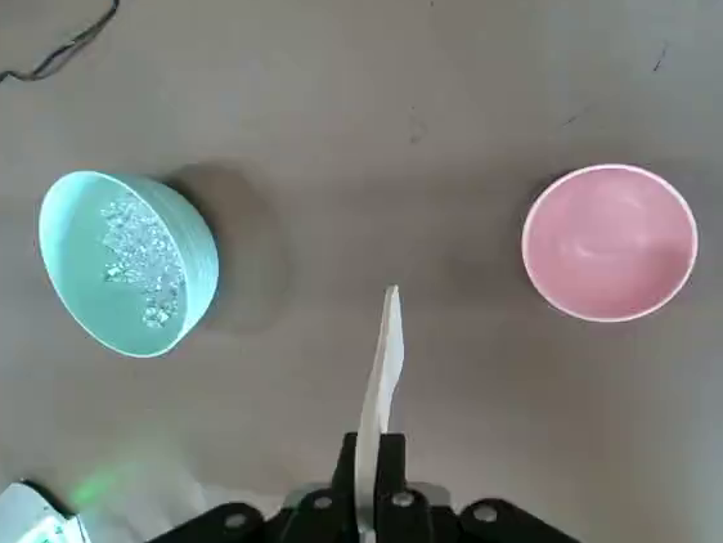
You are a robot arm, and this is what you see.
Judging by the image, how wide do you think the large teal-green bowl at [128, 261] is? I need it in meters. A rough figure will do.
0.20
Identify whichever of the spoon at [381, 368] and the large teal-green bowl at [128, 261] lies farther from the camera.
large teal-green bowl
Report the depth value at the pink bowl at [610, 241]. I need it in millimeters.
406
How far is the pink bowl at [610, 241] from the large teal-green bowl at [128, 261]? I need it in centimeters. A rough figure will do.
51
